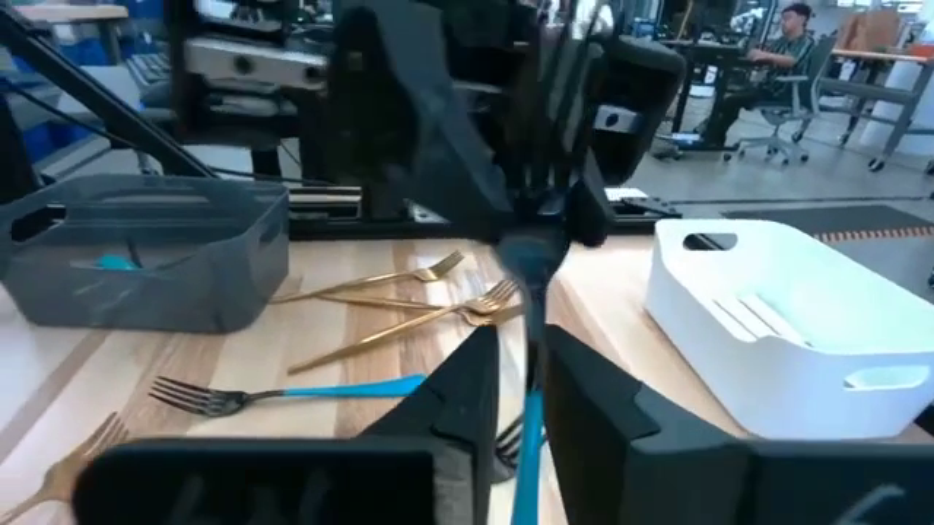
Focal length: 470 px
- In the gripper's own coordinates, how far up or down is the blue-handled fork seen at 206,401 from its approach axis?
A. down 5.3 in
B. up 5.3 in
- A
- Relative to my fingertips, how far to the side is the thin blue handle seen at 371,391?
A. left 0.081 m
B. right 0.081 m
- A
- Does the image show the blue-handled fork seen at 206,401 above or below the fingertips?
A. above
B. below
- B
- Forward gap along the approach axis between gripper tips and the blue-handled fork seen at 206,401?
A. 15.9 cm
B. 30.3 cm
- A
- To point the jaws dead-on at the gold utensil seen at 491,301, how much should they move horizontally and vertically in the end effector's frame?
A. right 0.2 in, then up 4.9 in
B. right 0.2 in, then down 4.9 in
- B
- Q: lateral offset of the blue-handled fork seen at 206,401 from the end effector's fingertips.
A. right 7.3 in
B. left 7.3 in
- B
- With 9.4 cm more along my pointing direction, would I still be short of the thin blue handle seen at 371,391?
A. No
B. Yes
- B
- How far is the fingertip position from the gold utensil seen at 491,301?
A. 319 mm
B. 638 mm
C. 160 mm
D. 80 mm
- A
